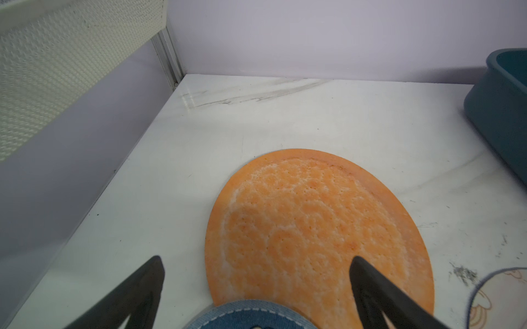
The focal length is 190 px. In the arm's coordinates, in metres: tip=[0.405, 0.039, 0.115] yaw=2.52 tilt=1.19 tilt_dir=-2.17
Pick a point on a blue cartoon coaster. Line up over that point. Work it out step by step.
Blue cartoon coaster: pixel (251, 313)
Going straight down, the gripper lands at: (265, 294)
Offset right in the picture ~ -0.012 m
Offset up in the picture ~ -0.012 m
Picture right, in the arm's axes = (cos(yaw), sin(yaw)) = (cos(2.52), sin(2.52)) = (-0.813, 0.582)
Picture up, in the arm's axes = (-sin(yaw), cos(yaw)) = (-0.582, -0.813)
Move = offset right * picture right + offset up * picture up = -0.012 * (-0.813, 0.582) + (-0.012) * (-0.582, -0.813) = (0.017, 0.003) m
Target = tip + move = (0.405, 0.039) + (0.017, 0.003) = (0.422, 0.042) m
Length of the move = sqrt(0.017**2 + 0.003**2) = 0.017 m
Lined up before moving (within 0.02 m)? 0.017 < 0.02, so yes
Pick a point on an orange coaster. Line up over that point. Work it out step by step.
Orange coaster: pixel (304, 211)
Going straight down, the gripper lands at: (265, 294)
Offset right in the picture ~ 0.044 m
Offset up in the picture ~ 0.069 m
Picture right, in the arm's axes = (cos(yaw), sin(yaw)) = (cos(2.52), sin(2.52)) = (-0.813, 0.582)
Picture up, in the arm's axes = (-sin(yaw), cos(yaw)) = (-0.582, -0.813)
Move = offset right * picture right + offset up * picture up = 0.044 * (-0.813, 0.582) + 0.069 * (-0.582, -0.813) = (-0.076, -0.030) m
Target = tip + move = (0.405, 0.039) + (-0.076, -0.030) = (0.329, 0.009) m
Length of the move = sqrt((-0.076)**2 + (-0.030)**2) = 0.082 m
Lined up before moving (within 0.02 m)? 0.082 >= 0.02, so no
